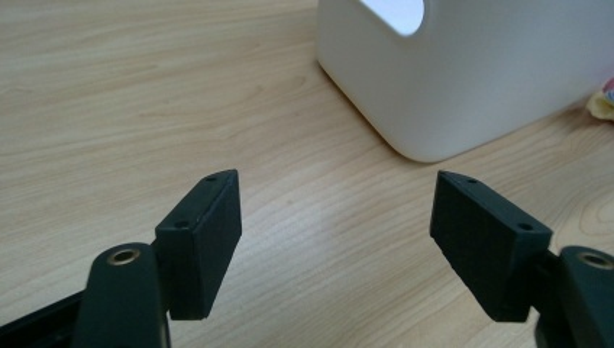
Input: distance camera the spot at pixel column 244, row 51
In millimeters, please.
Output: Around 299 mm.
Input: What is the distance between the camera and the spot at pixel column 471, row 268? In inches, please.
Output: Around 3.2 in.
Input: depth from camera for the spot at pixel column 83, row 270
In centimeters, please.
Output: Around 16.9 cm.
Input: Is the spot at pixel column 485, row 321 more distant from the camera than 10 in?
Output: No.
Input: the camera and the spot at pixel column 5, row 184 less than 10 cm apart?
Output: No.
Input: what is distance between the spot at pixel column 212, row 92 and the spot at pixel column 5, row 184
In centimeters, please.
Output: Around 14.7 cm.
